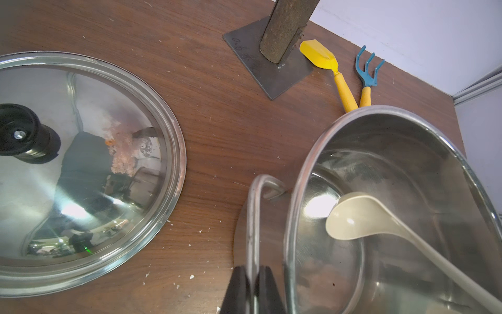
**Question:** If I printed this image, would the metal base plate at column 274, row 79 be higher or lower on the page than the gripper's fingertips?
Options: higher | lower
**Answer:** higher

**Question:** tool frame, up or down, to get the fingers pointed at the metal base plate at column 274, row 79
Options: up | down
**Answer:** up

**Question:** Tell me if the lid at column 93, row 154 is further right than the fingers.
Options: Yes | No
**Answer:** No

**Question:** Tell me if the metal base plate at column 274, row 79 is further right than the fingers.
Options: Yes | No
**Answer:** Yes

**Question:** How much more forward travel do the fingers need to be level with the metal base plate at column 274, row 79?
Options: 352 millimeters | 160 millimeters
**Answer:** 352 millimeters

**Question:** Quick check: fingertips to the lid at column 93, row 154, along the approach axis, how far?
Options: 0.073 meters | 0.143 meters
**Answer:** 0.143 meters

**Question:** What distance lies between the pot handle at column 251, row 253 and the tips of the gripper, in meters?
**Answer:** 0.012 meters

